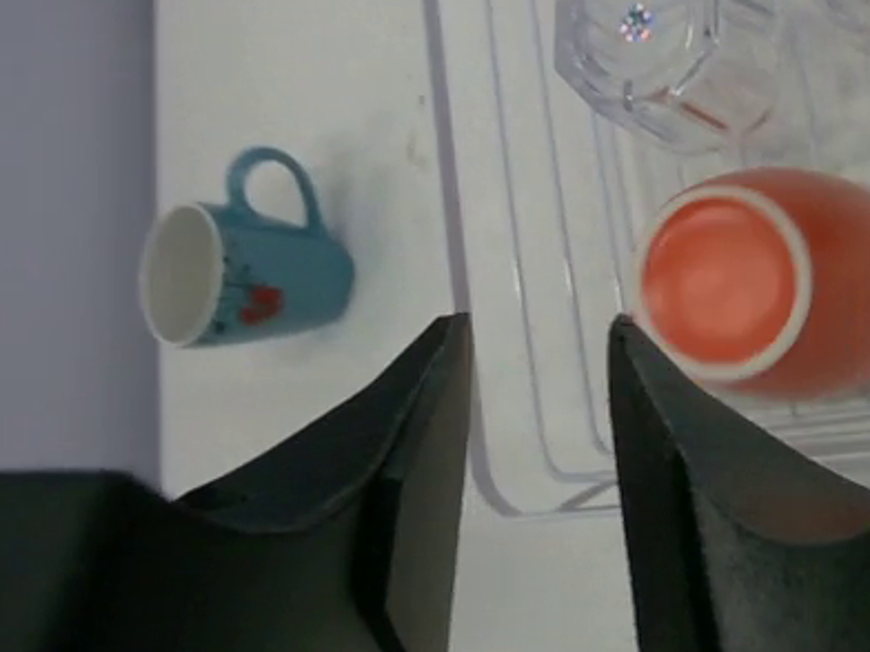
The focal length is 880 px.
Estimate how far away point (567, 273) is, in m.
0.443
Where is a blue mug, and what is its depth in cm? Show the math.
Position in the image: (231, 273)
Edges: (143, 310), (321, 219)
Size in the image = √((321 − 143)² + (310 − 219)²) = 200 px
Physical size ≈ 11.3 cm
Depth = focal length × physical size ÷ size in the image = 880 × 11.3 ÷ 200 = 49.7 cm
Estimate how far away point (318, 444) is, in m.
0.090
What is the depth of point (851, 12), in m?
0.297
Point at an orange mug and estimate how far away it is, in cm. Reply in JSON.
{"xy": [784, 280], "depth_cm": 24.0}
